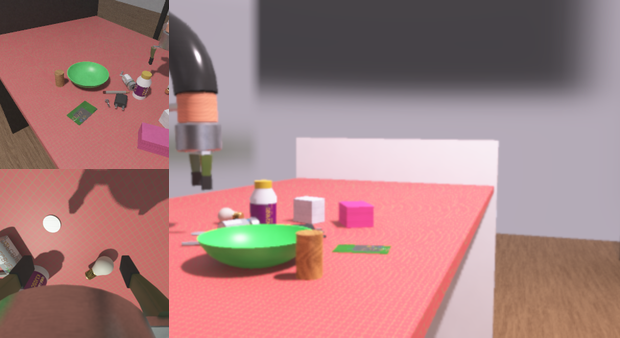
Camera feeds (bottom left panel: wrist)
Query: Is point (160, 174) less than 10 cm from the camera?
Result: nope
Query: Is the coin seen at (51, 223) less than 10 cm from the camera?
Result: nope
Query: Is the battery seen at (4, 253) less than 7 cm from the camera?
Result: nope
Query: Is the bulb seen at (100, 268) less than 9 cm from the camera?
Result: nope
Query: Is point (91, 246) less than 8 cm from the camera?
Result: nope
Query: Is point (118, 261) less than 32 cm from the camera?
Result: yep
